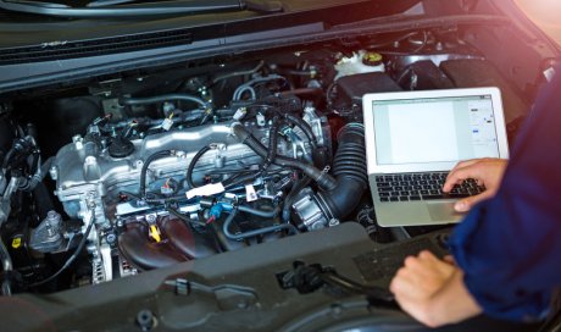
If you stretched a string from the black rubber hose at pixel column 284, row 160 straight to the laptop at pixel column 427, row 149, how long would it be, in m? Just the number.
0.321
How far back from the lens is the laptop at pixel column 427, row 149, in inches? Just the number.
77.1
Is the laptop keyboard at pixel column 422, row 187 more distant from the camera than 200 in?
no
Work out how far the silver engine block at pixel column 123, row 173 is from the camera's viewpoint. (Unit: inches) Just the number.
75.5
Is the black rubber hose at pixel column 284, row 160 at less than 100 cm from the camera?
no
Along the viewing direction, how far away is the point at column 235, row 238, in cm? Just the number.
181.5
